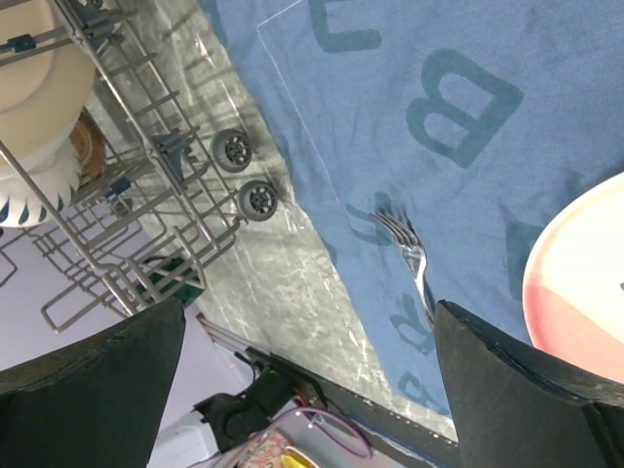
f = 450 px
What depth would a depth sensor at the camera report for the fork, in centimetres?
Roughly 30.2 centimeters.
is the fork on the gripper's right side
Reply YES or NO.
YES.
